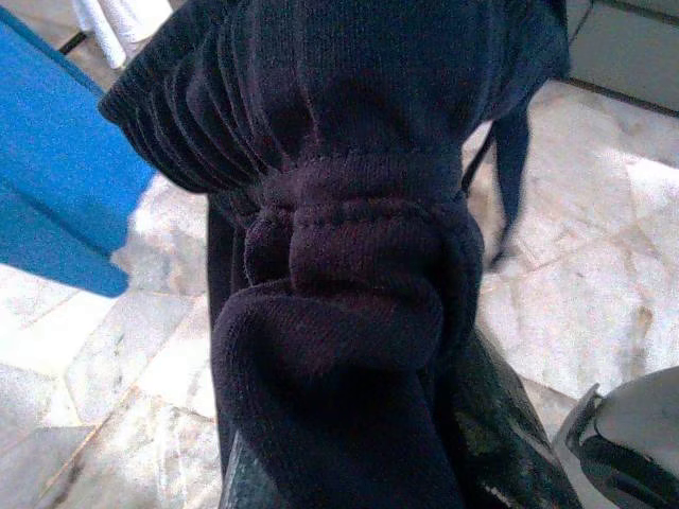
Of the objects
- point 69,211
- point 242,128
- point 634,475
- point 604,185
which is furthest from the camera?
point 604,185

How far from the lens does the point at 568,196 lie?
92.2cm

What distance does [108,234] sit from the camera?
2.689ft

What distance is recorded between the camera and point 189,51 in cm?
9.0

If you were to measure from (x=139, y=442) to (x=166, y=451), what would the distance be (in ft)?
0.154

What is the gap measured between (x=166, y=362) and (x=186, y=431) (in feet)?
0.407

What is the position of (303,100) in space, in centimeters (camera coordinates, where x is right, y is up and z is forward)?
(-0.6, 2.3, 6.4)

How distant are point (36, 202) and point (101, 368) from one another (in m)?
0.300

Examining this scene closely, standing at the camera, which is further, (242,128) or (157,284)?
(157,284)

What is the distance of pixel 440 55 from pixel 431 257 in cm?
2.9

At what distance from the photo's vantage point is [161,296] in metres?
0.801

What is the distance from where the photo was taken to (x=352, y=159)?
6.3 centimetres

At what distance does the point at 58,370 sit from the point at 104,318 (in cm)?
11.0

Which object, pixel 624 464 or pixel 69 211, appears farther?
pixel 69 211

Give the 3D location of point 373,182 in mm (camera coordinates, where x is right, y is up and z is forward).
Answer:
(4, 10, 62)

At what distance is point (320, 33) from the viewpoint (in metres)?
0.060

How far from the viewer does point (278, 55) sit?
2.52 inches

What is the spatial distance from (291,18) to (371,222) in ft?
0.105

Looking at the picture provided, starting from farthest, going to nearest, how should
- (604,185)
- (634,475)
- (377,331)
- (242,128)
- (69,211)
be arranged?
(604,185)
(69,211)
(634,475)
(242,128)
(377,331)

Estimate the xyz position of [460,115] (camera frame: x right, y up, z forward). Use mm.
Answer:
(18, 21, 65)

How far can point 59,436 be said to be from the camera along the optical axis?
0.693 metres

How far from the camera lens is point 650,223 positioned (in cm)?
89.7
